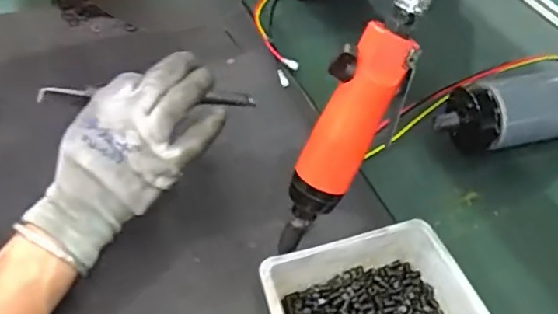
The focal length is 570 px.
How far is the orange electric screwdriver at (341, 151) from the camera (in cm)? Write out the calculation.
Opposite edges: (407, 36), (279, 253)
True span across the view: about 18.1 cm
Apparent span = sqrt((407 - 279)^2 + (253 - 36)^2) = 252 px
Distance from the camera = focal length * true span / apparent span = 570 * 18.1 / 252 = 40.9 cm
